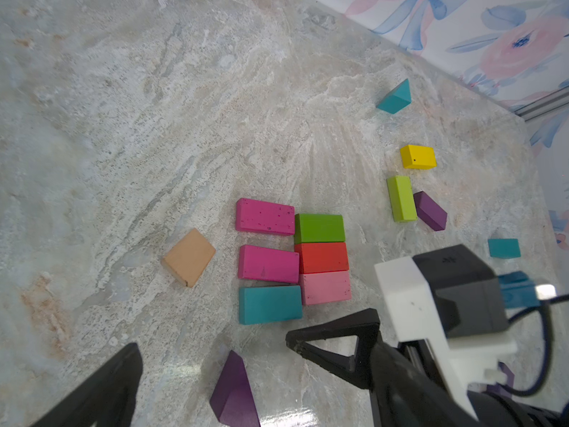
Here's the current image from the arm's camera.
If I wanted my jaws lined up with the magenta matte brick at pixel 267,217, how far would I slide sideways (cm)? Round it.
Right 1 cm
Looking at the image, is the tan block situated on the gripper's left or right?
Left
Along the approach direction, how far is the teal matte brick at pixel 267,303 past the fingertips (cm)? Round it.
Roughly 10 cm
After going 7.5 cm forward, am I still short of the magenta matte brick at pixel 267,217?
Yes
The tan block is how far from the camera (cm)? Round it.
Roughly 19 cm
